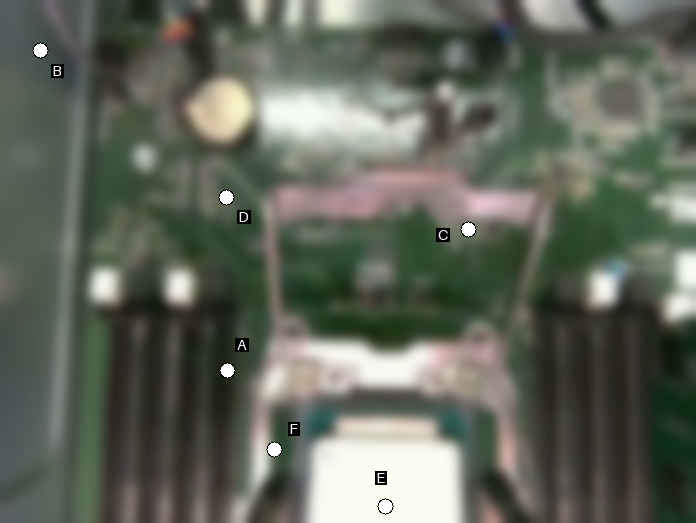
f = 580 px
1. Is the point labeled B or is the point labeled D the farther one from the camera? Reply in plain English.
Of the point labeled B and the point labeled D, the one with the larger depth is the point labeled D.
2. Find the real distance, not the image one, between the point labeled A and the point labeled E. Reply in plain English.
The straight-line distance between the point labeled A and the point labeled E is 5.8 centimeters.
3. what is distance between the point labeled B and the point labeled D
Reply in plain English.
The distance separating the point labeled B and the point labeled D is roughly 6.3 centimeters.
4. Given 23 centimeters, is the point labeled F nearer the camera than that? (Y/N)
Y
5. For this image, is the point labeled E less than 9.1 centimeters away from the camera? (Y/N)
N
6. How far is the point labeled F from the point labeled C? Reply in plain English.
A straight line from the point labeled F to the point labeled C would be 8.6 centimeters long.
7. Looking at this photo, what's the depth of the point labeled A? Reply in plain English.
From where the picture was taken, the point labeled A is about 16.8 centimeters away.
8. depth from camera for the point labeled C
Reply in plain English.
From the lens, the point labeled C is about 17.5 centimeters away.
